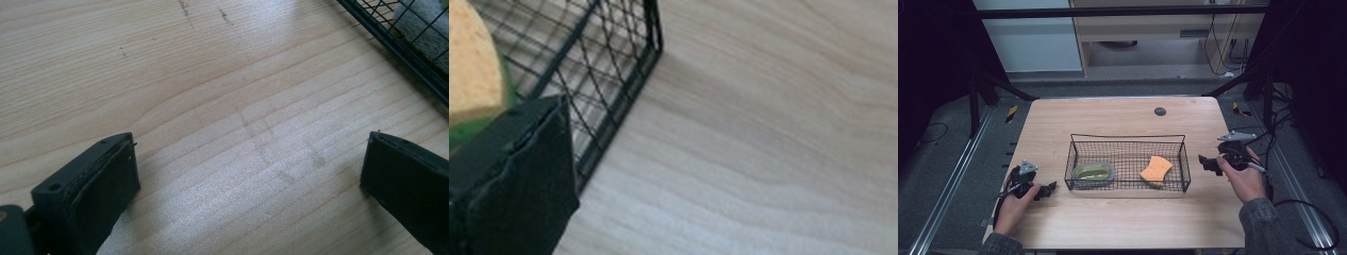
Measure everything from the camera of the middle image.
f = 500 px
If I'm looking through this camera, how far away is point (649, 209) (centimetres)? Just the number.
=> 20.4
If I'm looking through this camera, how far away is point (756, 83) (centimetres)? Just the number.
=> 22.3
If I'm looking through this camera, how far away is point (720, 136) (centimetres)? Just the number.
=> 21.4
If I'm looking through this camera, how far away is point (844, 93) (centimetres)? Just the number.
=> 21.8
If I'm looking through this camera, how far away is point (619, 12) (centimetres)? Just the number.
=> 24.2
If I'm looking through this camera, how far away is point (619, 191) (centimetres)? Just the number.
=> 20.8
